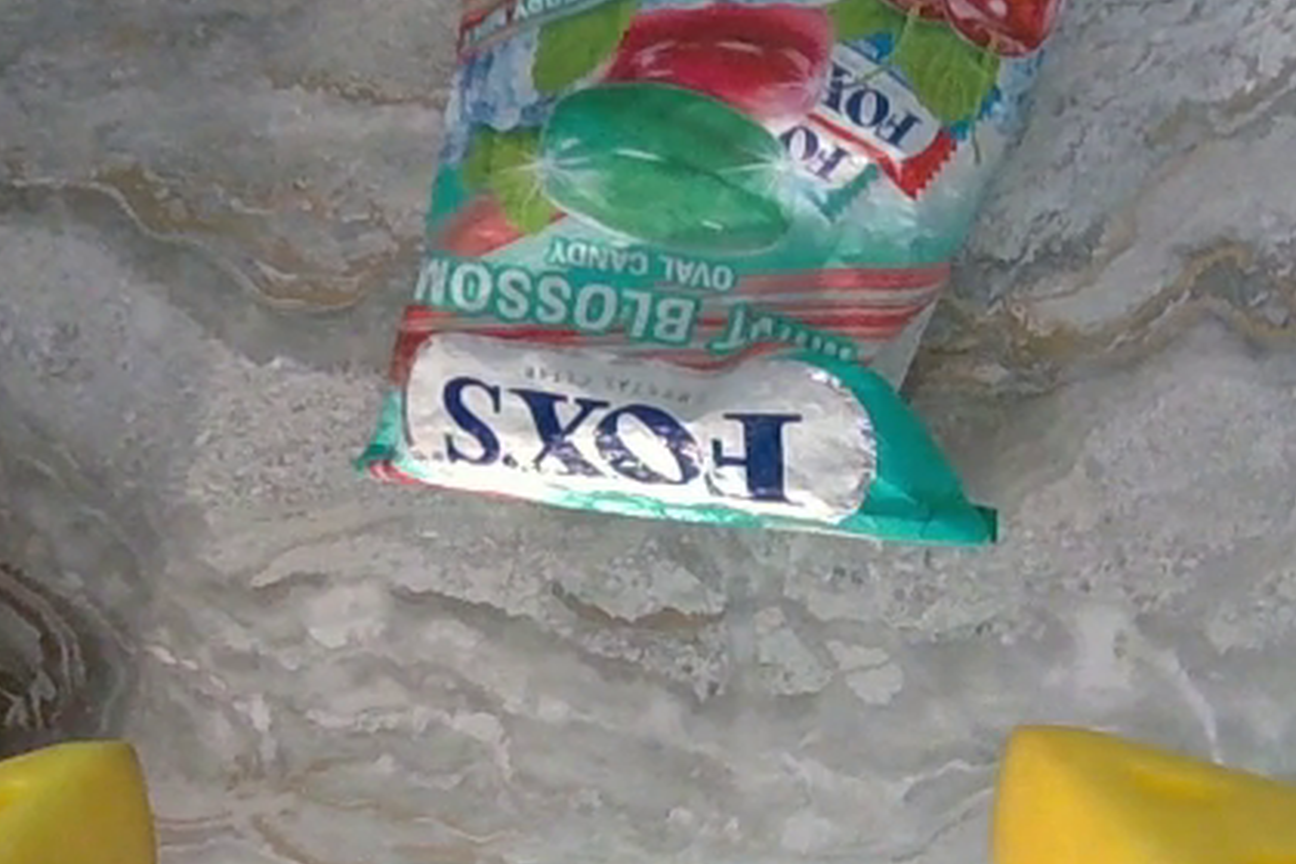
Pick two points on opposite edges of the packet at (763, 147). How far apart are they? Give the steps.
True size ≈ 11.1 cm
Edge pixels: (450, 87), (984, 190)
Size in pixels = √((984 - 450)² + (190 - 87)²) = 544 px
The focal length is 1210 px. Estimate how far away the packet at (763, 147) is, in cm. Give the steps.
Distance = focal length · true size / size in pixels = 1210 · 11.1 / 544 = 24.7 cm
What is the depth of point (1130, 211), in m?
0.238
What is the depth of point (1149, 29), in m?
0.236
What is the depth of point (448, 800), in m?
0.289
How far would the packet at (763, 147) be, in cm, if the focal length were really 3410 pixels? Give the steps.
Distance = focal length · true size / size in pixels = 3410 · 11.1 / 544 = 69.6 cm
